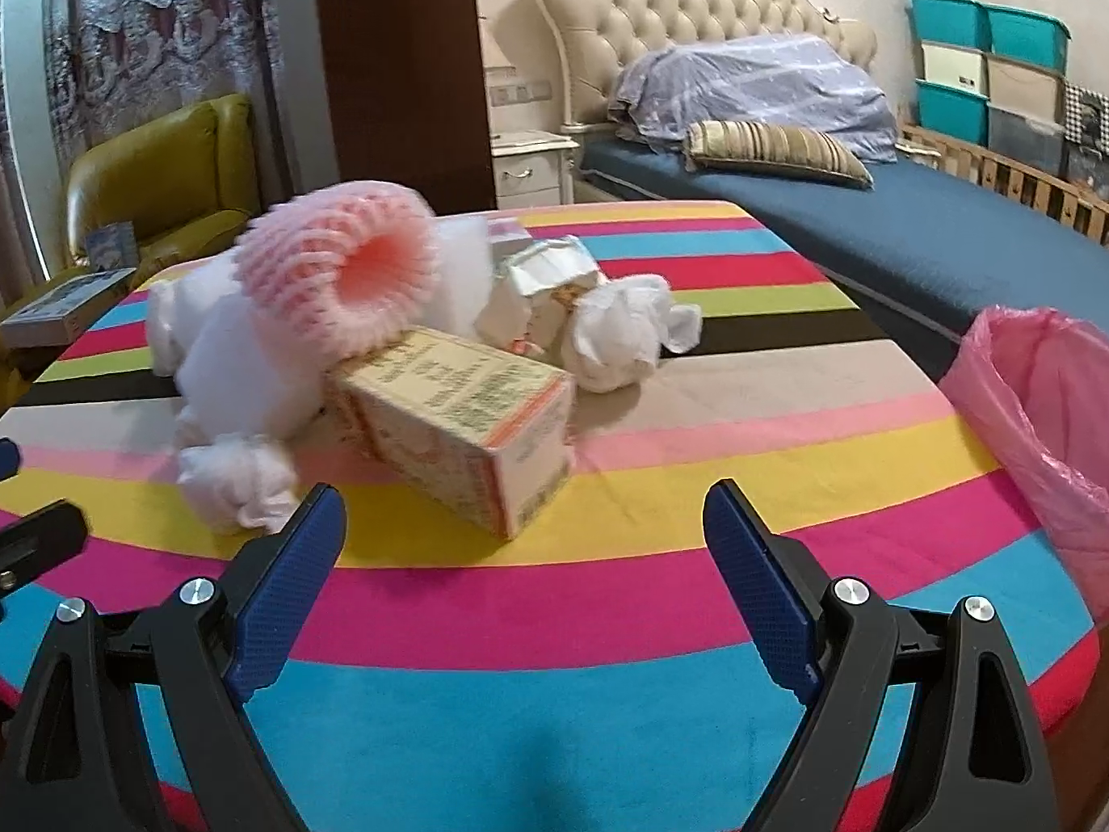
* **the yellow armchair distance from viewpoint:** 48.3 inches
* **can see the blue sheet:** yes
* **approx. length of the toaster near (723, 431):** not visible
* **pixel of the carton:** (474, 422)
